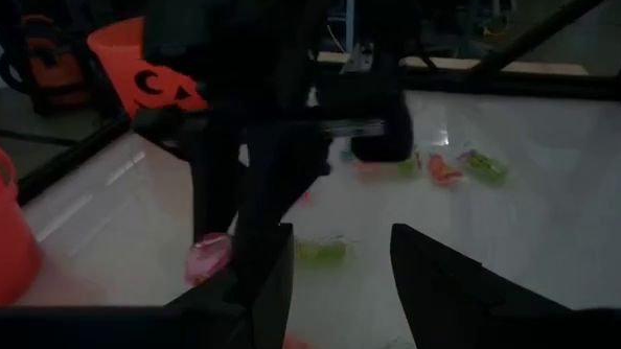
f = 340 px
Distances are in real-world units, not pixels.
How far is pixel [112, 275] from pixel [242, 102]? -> 21.4 cm
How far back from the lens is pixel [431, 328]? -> 7.7 cm
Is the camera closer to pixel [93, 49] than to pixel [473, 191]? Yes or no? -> no
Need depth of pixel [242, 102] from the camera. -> 19.5 cm
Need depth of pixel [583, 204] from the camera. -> 33.4 cm
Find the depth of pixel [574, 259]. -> 28.1 cm
